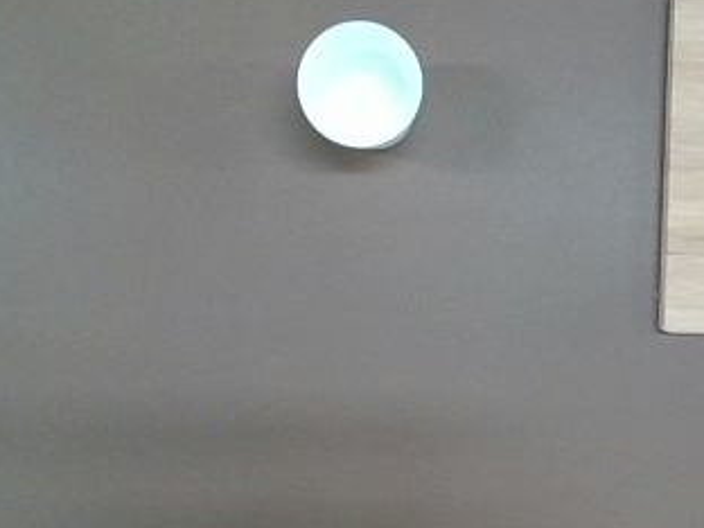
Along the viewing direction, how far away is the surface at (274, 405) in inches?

25.0 in.

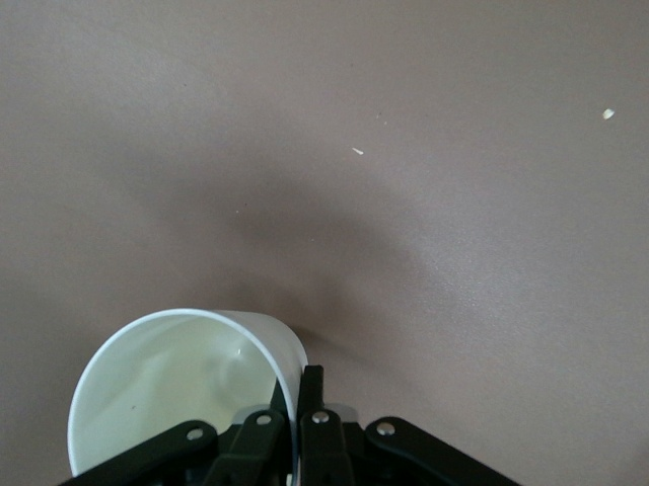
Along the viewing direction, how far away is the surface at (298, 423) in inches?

4.9 in.

